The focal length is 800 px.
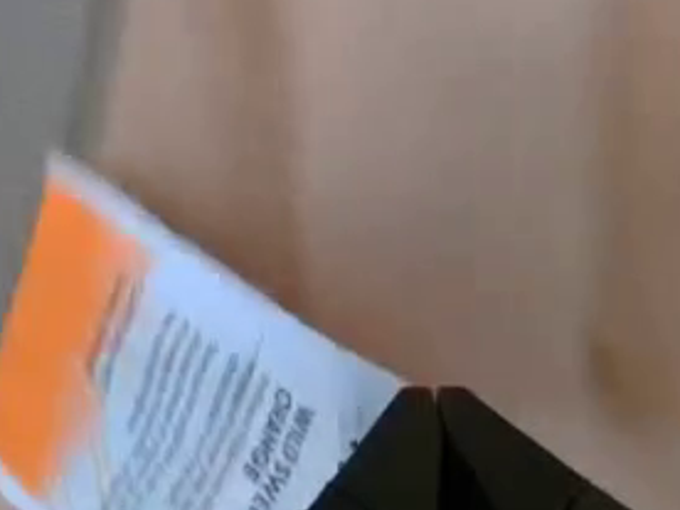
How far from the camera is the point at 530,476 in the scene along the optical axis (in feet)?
0.246

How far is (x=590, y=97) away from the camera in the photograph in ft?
0.383

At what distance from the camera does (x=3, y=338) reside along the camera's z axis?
0.476 feet

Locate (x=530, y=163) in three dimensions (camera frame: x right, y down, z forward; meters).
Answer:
(0.029, -0.014, 0.120)

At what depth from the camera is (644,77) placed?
115mm

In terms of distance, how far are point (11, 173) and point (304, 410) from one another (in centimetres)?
6.4

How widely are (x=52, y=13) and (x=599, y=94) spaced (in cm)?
8.7

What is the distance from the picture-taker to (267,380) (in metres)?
0.128

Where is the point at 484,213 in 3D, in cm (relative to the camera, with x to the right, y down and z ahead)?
(2.2, -0.6, 12.3)

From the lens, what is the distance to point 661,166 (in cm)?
11.6

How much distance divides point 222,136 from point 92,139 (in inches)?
0.90

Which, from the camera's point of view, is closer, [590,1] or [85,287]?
[590,1]

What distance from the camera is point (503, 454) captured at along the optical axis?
0.265 ft

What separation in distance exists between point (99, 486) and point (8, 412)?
23mm

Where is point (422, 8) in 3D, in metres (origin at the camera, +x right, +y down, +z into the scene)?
(0.012, -0.036, 0.120)

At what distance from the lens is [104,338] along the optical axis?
13.6 cm

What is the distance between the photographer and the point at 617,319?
0.399 ft

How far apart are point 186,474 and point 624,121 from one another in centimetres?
9.0

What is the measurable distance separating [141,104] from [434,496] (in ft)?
0.283

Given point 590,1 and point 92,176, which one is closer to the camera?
point 590,1
